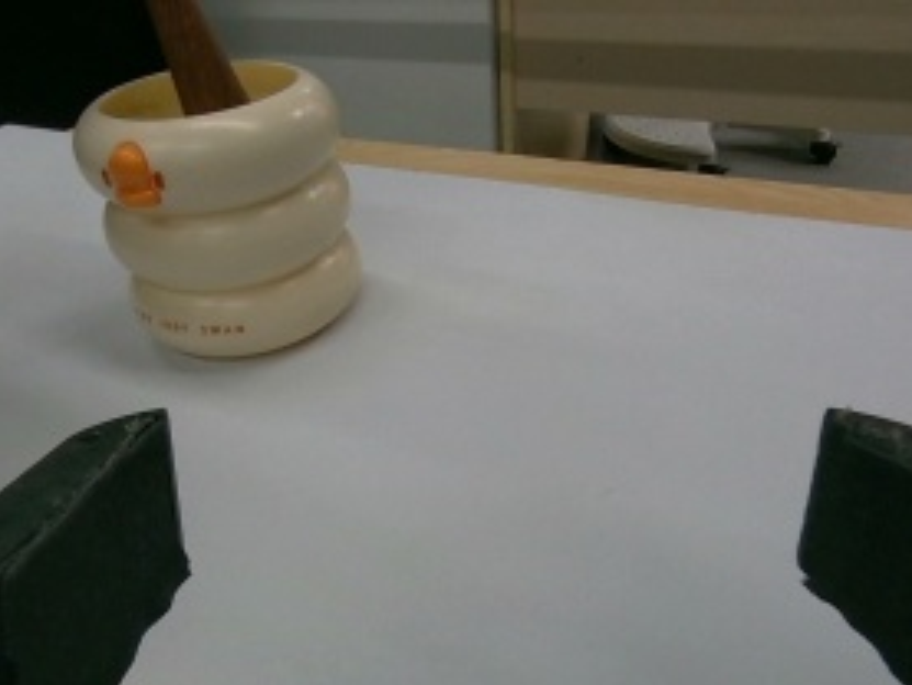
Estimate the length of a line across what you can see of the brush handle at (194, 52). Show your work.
True size ≈ 2.0 cm
Opposite edges: (170, 61), (219, 44)
Size in pixels = √((219 - 170)² + (61 - 44)²) = 52 px
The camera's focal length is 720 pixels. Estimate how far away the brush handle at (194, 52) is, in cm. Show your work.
Depth = focal length · true size / size in pixels = 720 · 2.0 / 52 = 27.7 cm
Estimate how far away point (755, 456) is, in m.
0.23
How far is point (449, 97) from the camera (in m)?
1.50
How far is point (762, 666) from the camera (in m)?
0.18
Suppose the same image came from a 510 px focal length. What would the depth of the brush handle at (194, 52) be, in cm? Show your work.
Depth = focal length · true size / size in pixels = 510 · 2.0 / 52 = 19.6 cm
